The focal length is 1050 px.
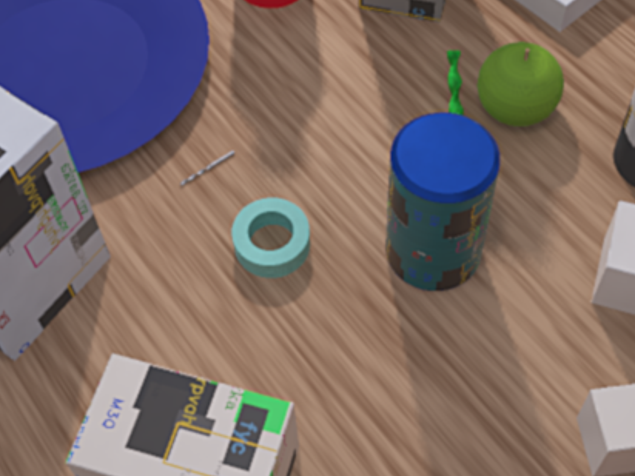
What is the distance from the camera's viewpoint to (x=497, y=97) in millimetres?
747

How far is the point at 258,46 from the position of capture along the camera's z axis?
32.66 inches

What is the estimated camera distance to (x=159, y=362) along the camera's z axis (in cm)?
69.7

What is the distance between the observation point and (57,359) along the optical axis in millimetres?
700

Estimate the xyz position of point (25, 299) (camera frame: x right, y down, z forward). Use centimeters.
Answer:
(-18.6, 3.9, 67.1)

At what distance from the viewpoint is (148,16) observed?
0.84m

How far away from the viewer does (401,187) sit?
2.049 ft

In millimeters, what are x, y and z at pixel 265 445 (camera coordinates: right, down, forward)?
(-29, 115, 591)

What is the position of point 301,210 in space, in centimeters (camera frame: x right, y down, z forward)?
(-1.1, -1.9, 73.0)

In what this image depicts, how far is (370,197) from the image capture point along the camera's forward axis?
0.76 m

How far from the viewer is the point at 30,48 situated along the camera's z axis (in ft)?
2.73

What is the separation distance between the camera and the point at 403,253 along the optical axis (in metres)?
0.69
